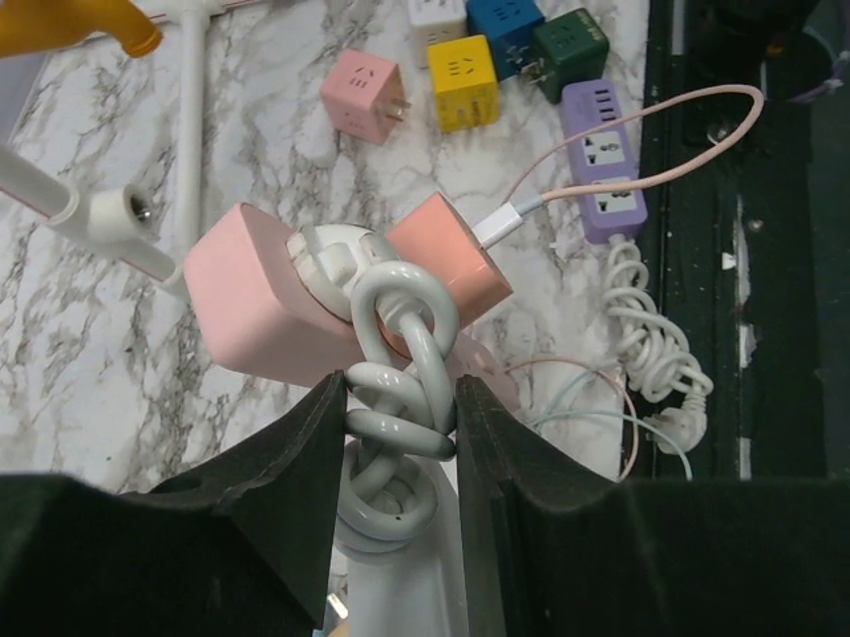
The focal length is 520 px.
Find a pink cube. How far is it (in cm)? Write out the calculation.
Location: (365, 96)
Edges: (323, 82), (404, 109)
Size in the image = sqrt((404 - 323)^2 + (109 - 82)^2) = 85 px
Actual size: about 8.4 cm
Depth = focal length * actual size / size in the image = 520 * 8.4 / 85 = 51.4 cm
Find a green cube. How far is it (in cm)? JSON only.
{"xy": [571, 40], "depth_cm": 48.3}
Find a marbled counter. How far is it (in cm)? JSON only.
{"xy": [266, 80], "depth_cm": 58.6}
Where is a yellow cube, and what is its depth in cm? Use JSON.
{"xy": [462, 80], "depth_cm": 48.2}
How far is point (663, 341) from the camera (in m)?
0.414
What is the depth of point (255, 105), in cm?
57.7
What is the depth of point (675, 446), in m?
0.382
